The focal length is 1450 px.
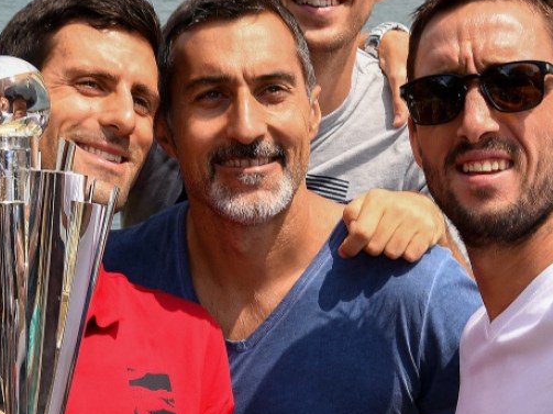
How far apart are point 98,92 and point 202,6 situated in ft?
0.88

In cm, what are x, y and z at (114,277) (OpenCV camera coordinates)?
(-29, 13, 260)

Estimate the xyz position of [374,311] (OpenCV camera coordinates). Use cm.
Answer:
(18, 20, 273)

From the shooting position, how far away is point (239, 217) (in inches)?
105

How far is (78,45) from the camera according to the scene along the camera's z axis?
112 inches

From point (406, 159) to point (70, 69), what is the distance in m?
1.16

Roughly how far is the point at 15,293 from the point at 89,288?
4.5 inches

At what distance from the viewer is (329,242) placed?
9.33 ft

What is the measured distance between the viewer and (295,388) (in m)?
2.69

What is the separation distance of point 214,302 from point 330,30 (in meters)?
1.20

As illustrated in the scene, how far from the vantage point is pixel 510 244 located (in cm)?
236

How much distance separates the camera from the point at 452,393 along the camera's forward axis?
107 inches

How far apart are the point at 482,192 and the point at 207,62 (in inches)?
26.0

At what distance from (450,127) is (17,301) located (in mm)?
785

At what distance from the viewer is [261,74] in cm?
274

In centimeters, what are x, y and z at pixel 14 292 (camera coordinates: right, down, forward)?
(-37, 12, 206)

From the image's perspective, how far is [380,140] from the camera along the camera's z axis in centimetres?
375

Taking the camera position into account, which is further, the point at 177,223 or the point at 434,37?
the point at 177,223

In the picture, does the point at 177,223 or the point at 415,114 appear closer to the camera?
the point at 415,114

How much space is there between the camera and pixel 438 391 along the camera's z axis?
272cm
